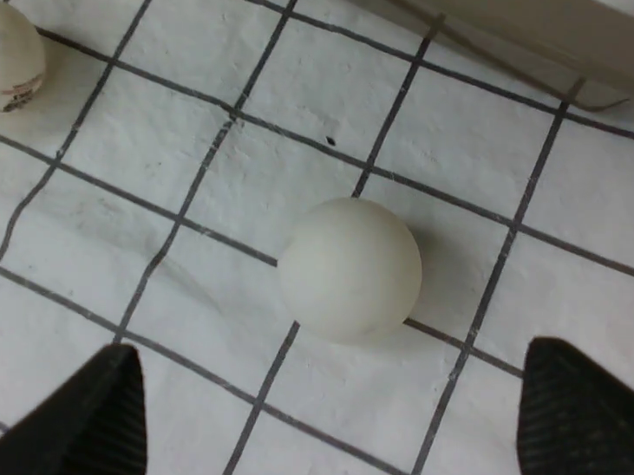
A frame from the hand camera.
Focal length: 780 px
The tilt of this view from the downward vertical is 16 deg.
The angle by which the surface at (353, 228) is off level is 22 deg.
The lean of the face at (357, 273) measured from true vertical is 74 deg.
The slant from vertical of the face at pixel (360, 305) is 54 deg.
